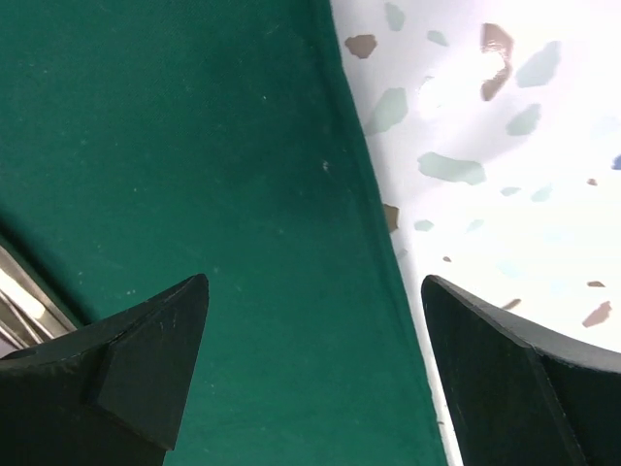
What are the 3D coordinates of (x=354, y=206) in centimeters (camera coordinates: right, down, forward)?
(1.7, -1.6, 18.1)

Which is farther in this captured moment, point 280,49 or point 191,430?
point 191,430

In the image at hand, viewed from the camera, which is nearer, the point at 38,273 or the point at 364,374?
the point at 38,273

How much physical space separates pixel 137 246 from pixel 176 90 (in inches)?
3.41

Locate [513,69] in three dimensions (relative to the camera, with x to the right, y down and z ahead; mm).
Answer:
(75, -65, 145)

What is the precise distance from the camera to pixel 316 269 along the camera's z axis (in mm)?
203

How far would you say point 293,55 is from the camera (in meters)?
0.144

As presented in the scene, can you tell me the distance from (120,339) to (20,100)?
13.1cm

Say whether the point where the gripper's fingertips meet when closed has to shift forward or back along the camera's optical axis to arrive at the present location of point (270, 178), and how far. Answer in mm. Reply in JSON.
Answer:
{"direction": "forward", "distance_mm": 24}

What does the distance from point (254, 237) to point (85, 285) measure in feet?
0.352

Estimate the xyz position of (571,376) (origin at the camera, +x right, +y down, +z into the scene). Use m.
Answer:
(0.043, 0.023, 0.063)

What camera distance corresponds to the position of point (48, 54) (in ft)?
0.473

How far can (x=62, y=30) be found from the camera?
139 mm

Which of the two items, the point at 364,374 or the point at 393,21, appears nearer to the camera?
the point at 393,21

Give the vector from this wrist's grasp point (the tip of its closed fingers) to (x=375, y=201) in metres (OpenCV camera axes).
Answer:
(0.028, -0.036, 0.031)

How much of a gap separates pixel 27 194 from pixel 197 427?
21.7 centimetres

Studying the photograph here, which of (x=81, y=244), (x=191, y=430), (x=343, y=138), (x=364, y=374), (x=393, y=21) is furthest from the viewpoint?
(x=191, y=430)

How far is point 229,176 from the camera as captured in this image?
0.173 m

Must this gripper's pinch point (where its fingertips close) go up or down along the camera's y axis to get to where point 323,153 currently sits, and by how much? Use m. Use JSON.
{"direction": "up", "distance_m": 0.055}

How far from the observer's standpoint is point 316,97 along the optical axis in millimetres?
153

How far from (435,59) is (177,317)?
0.130m

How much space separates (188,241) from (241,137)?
2.53 inches

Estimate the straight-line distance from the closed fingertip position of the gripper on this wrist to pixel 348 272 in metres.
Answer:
0.058

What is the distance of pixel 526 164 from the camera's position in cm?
16.8

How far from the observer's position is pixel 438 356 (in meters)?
0.135

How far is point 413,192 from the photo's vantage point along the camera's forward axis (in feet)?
0.582

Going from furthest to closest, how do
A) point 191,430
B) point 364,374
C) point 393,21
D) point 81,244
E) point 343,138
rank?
point 191,430
point 364,374
point 81,244
point 343,138
point 393,21
